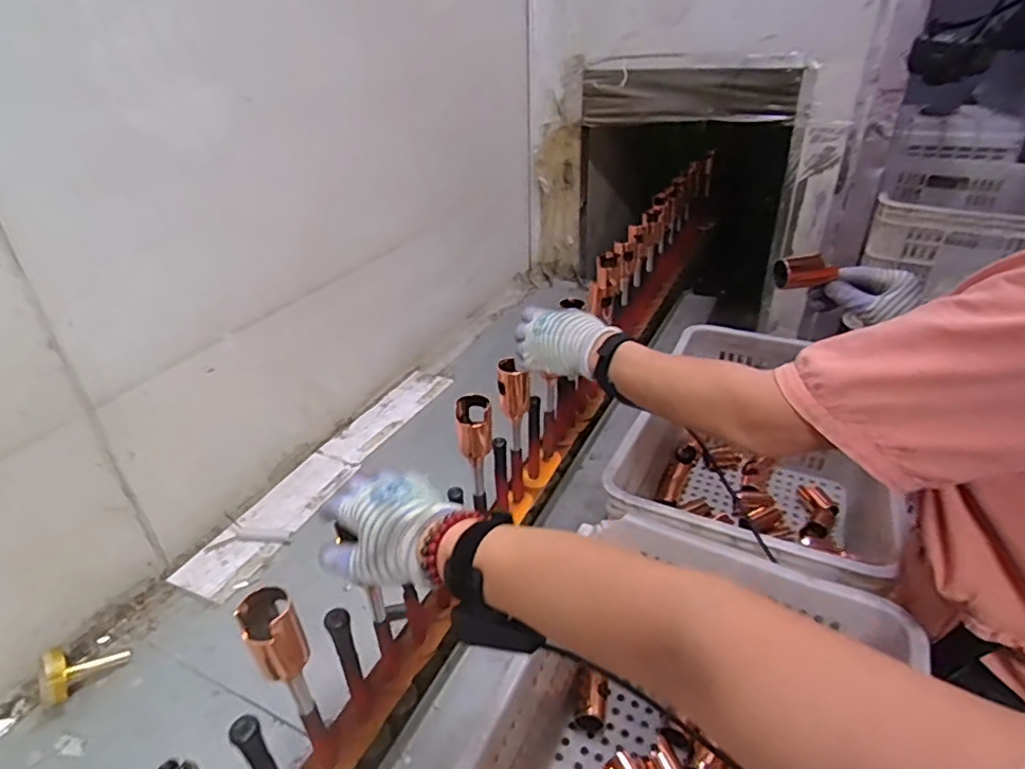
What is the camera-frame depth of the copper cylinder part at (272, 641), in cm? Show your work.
Edge pixels: (255, 590), (291, 680)
Real size across the line of sight: about 7.8 cm
Apparent size = sqrt((291 - 255)^2 + (680 - 590)^2) = 97 px
Focal length: about 610 px
Distance from the camera = focal length * real size / apparent size = 610 * 7.8 / 97 = 49.1 cm
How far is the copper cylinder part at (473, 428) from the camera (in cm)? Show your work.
Edge pixels: (473, 394), (474, 463)
Real size across the line of sight: about 8.3 cm
Apparent size = sqrt((474 - 473)^2 + (463 - 394)^2) = 69 px
Distance from the camera = focal length * real size / apparent size = 610 * 8.3 / 69 = 73.4 cm
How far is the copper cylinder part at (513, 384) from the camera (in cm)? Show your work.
Edge pixels: (510, 356), (517, 419)
Real size across the line of sight: about 8.4 cm
Apparent size = sqrt((517 - 510)^2 + (419 - 356)^2) = 63 px
Distance from the camera = focal length * real size / apparent size = 610 * 8.4 / 63 = 81.3 cm
